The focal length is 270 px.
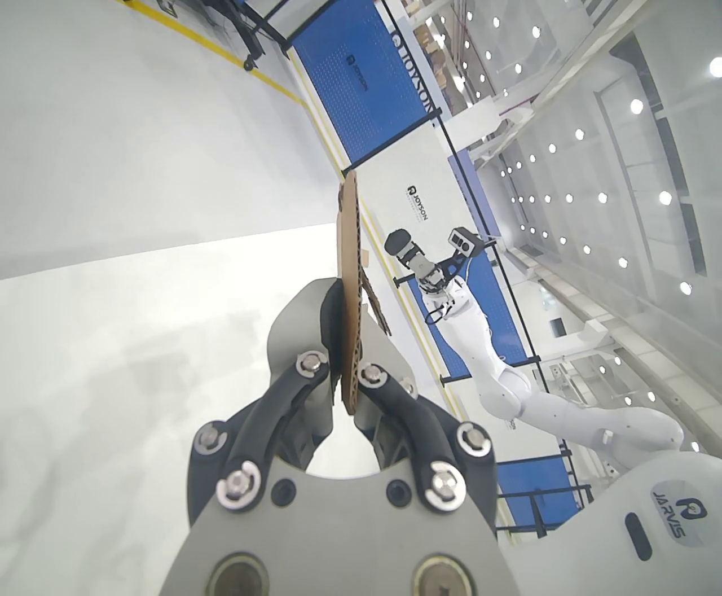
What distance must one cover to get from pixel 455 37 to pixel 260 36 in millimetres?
3686

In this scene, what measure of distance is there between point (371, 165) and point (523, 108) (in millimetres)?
3113

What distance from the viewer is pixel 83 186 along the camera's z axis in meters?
0.81

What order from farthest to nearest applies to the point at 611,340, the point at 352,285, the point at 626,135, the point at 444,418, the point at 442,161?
the point at 611,340 → the point at 626,135 → the point at 442,161 → the point at 352,285 → the point at 444,418

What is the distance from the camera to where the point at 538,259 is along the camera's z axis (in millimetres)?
6368

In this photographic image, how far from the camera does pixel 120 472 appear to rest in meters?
0.21

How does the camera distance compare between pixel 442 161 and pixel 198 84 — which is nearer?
pixel 198 84

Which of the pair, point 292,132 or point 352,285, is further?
point 292,132

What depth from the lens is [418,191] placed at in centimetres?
285.6

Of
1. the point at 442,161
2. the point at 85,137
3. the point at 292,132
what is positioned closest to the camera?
the point at 85,137

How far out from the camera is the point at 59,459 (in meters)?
0.18

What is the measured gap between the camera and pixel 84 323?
22.0 cm

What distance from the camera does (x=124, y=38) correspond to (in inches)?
43.13

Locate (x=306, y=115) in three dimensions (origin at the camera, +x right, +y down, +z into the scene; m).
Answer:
(-0.405, -1.940, 2.746)

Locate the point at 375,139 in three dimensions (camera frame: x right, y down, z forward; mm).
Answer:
(330, -1769, 2887)

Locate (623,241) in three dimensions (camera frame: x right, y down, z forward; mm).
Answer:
(4952, -1083, 4483)

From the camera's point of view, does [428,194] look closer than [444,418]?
No

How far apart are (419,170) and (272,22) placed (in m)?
2.12

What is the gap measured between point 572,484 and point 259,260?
4.40 meters

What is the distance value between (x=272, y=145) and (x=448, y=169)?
5.757ft

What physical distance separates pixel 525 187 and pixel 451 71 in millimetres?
3371

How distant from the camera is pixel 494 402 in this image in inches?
25.84

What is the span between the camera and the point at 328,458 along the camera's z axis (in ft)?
1.44
